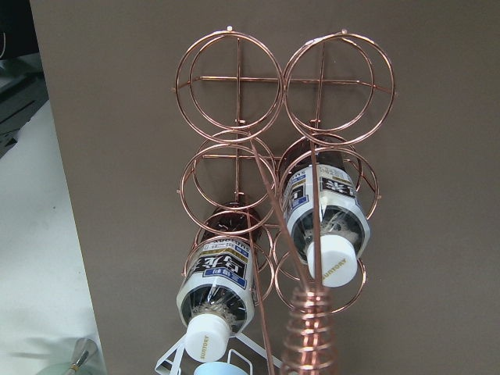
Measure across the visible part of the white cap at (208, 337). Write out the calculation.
Real size ≈ 3.2 cm
Edges: (186, 333), (227, 342)
Apparent size = √((227 − 186)² + (342 − 333)²) = 42 px
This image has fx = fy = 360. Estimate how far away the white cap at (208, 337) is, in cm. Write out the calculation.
Distance = focal length × real size ÷ apparent size = 360 × 3.2 ÷ 42 = 27.4 cm
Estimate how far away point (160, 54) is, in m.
0.393
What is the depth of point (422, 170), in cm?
43.0
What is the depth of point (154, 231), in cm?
47.0
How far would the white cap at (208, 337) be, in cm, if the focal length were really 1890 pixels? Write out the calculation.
Distance = focal length × real size ÷ apparent size = 1890 × 3.2 ÷ 42 = 144.0 cm
